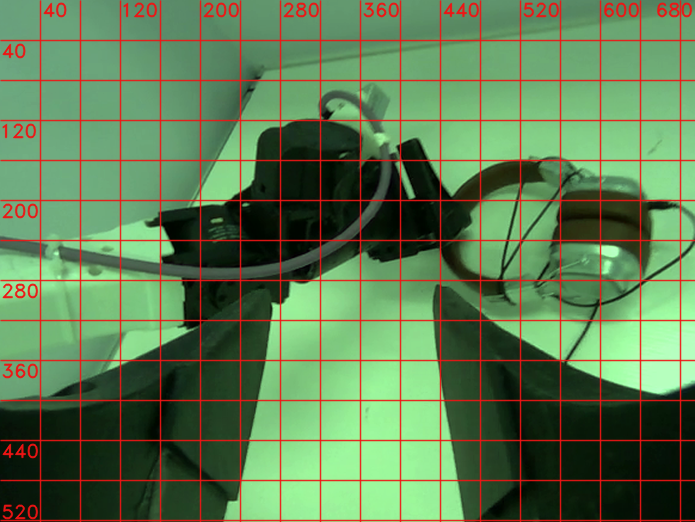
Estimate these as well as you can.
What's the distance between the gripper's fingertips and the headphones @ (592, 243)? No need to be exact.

28 cm

